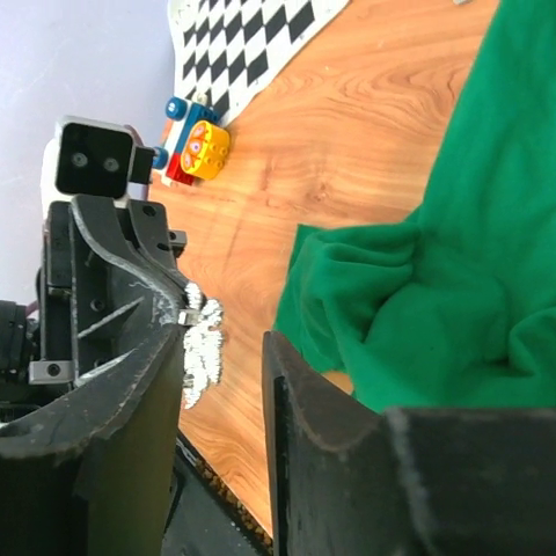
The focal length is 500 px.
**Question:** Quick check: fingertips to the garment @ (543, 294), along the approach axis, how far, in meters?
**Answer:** Projected onto the approach axis, the distance from the fingertips to the garment @ (543, 294) comes to 0.074 m.

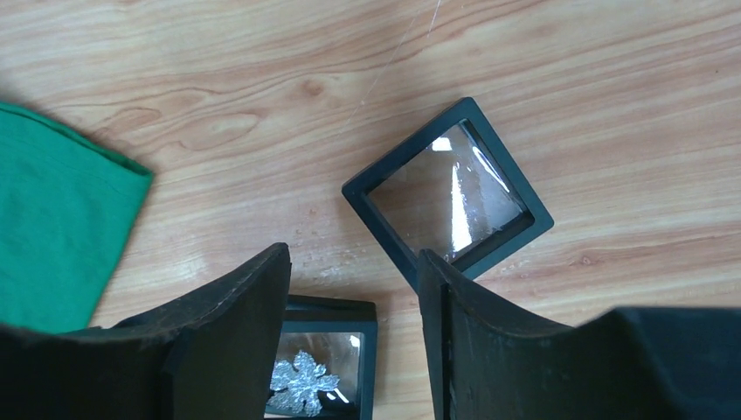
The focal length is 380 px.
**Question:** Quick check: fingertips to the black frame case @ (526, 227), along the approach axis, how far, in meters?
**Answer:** Projected onto the approach axis, the distance from the fingertips to the black frame case @ (526, 227) comes to 0.019 m.

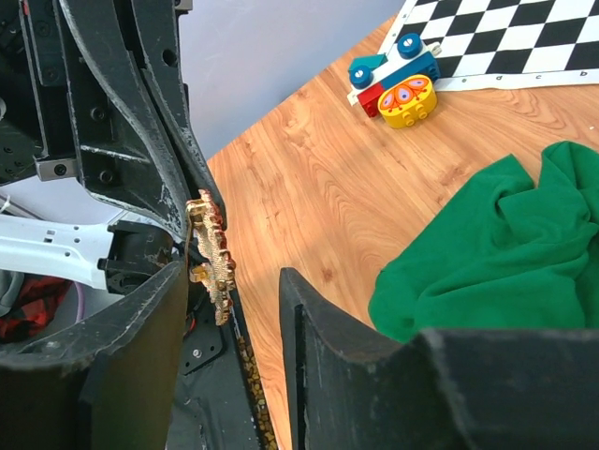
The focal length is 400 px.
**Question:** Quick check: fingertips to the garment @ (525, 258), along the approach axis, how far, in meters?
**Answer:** Projected onto the approach axis, the distance from the fingertips to the garment @ (525, 258) comes to 0.082 m.

